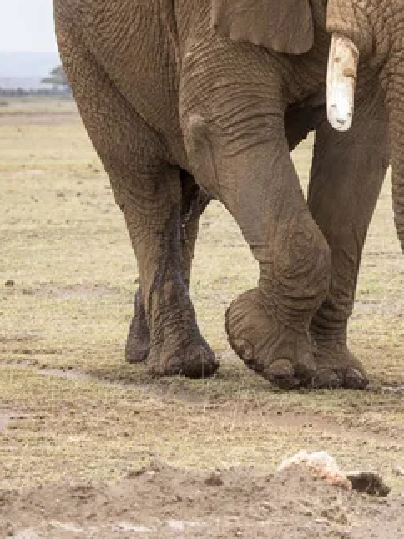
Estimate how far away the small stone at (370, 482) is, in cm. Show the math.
Edges: (346, 478), (389, 487)
Actual size ≈ 13.3 cm
Size in the image = √((389 - 346)² + (487 - 478)²) = 44 px
Focal length ≈ 4380 px
Depth = focal length × actual size / size in the image = 4380 × 13.3 / 44 = 1324.0 cm
